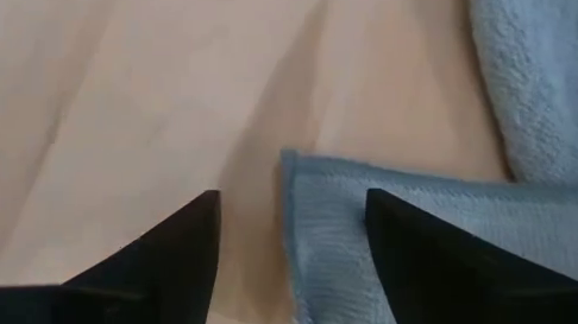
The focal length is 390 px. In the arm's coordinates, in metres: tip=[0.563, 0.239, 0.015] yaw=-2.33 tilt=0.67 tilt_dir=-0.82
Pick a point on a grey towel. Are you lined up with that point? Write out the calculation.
Grey towel: at (540, 221)
Spot straight below the gripper: (291, 211)
Offset right in the picture: about 0.081 m
Offset up in the picture: about -0.003 m
Picture right, in the arm's axes = (cos(yaw), sin(yaw)) = (cos(-2.33), sin(-2.33)) = (-0.688, -0.725)
Picture up, in the arm's axes = (-sin(yaw), cos(yaw)) = (0.725, -0.688)
Move = offset right * picture right + offset up * picture up = 0.081 * (-0.688, -0.725) + (-0.003) * (0.725, -0.688) = (-0.058, -0.057) m
New position = tip + move = (0.563, 0.239) + (-0.058, -0.057) = (0.505, 0.182) m
Distance to move = sqrt((-0.058)^2 + (-0.057)^2) = 0.081 m
Lined up (within 0.02 m)? 0.081 >= 0.02, so no
